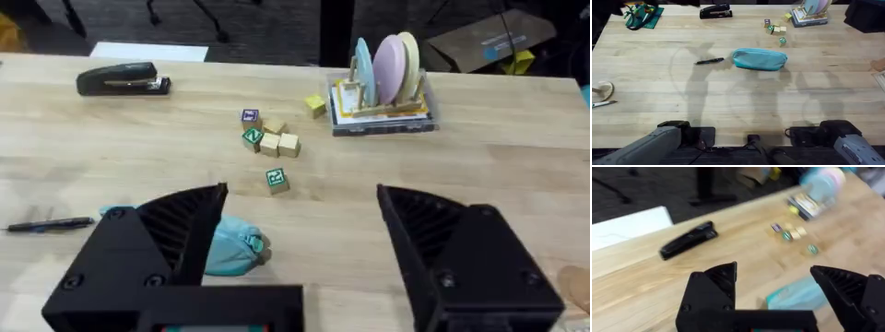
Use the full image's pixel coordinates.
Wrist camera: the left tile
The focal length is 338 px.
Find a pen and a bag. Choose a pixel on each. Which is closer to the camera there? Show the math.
Pen: at (51, 224), depth ≈ 54.3 cm
Bag: at (230, 249), depth ≈ 44.9 cm
Comparison: 44.9 < 54.3
Closer to the camera: bag
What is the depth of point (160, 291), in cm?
10.2
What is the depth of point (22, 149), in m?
0.631
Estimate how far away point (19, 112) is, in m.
0.681
